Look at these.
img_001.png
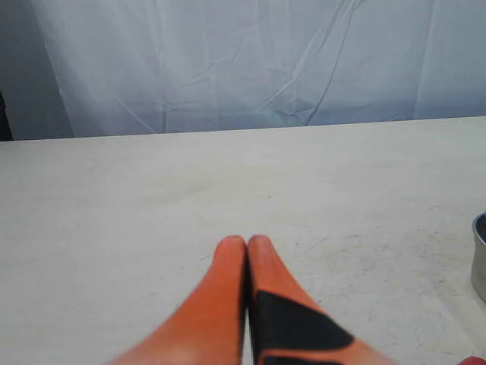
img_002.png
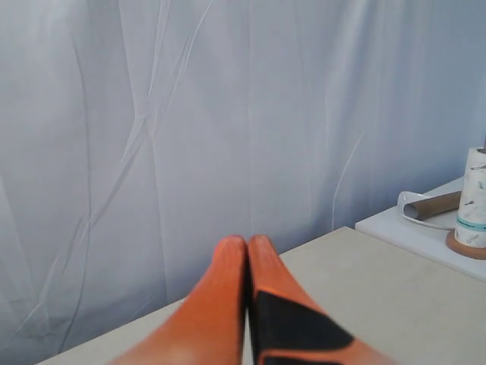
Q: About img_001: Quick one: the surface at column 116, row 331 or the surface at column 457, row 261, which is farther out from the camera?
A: The surface at column 457, row 261
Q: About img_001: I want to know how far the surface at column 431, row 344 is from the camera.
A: Approx. 12.0 inches
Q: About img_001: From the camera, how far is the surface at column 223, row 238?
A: Approx. 16.8 inches
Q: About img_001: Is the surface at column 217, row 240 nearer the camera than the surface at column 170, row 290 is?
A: No
